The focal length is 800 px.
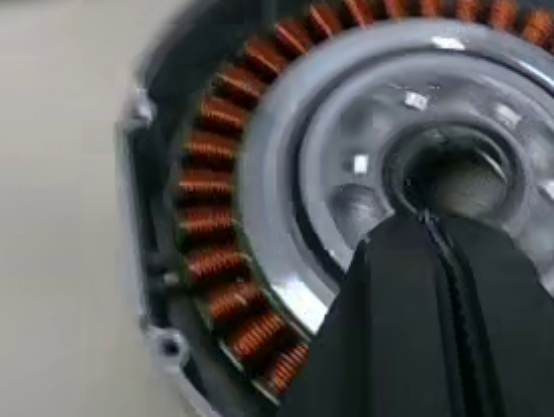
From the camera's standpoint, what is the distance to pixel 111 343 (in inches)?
4.89

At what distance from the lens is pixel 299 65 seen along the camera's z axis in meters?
0.114

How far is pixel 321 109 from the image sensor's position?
0.366 feet

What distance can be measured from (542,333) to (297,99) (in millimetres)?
54

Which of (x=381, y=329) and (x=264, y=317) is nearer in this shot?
(x=381, y=329)

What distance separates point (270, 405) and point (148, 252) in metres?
0.026

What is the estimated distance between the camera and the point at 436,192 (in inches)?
4.32

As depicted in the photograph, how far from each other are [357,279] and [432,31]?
5.0 centimetres

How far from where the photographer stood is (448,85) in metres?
0.113

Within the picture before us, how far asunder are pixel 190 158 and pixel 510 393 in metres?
0.061

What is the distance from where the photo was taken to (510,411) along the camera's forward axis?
0.062 m

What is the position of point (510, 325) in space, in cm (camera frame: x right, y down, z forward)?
(2.1, 1.0, 7.0)

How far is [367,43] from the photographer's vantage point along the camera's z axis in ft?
0.380

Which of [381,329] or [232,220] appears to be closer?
[381,329]

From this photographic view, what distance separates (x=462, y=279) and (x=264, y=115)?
4.3cm

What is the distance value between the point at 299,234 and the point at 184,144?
0.022 meters

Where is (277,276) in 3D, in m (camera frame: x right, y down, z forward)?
(0.000, 0.009, 0.103)

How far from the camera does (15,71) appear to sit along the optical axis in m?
0.143

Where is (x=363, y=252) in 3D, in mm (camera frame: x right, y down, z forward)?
(10, 5, 88)

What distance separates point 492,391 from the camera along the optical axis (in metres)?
0.064
